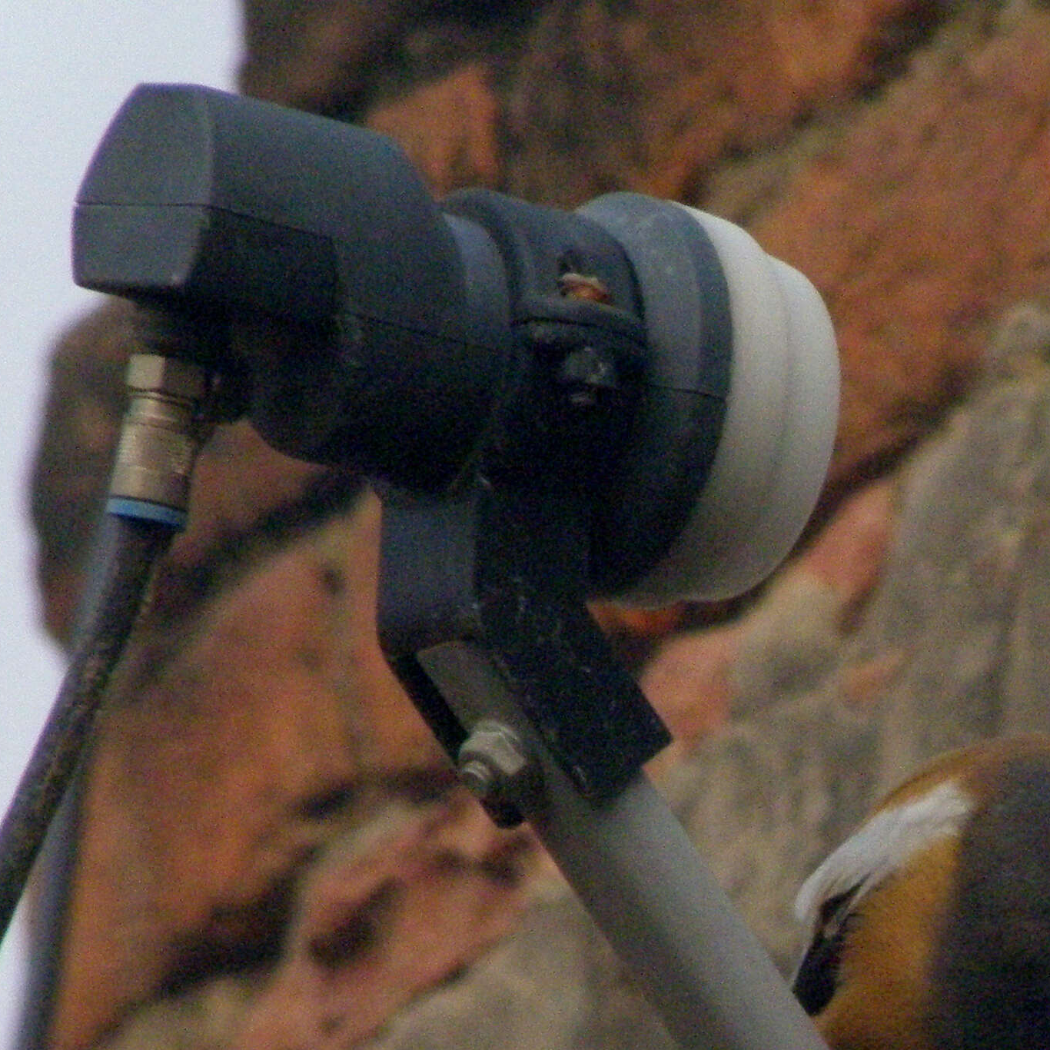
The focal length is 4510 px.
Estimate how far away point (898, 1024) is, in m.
1.02
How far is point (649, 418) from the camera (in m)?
0.69
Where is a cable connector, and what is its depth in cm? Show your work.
Pixel: (159, 436)
Endpoints: (145, 520), (176, 354)
Size in the image = √((176 − 145)² + (520 − 354)²) = 169 px
True size ≈ 2.4 cm
Distance = focal length × true size / size in the image = 4510 × 2.4 / 169 = 64.0 cm
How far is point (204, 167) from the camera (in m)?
0.64
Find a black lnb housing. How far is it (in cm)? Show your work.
Pixel: (479, 329)
Endpoints: (86, 177), (821, 470)
Size in the image = √((821 − 86)² + (470 − 177)²) = 791 px
True size ≈ 11.8 cm
Distance = focal length × true size / size in the image = 4510 × 11.8 / 791 = 67.3 cm
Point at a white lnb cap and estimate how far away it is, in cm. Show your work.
Pixel: (756, 430)
Endpoints: (722, 598), (790, 264)
Size in the image = √((790 − 722)² + (598 − 264)²) = 341 px
True size ≈ 5.3 cm
Distance = focal length × true size / size in the image = 4510 × 5.3 / 341 = 70.1 cm
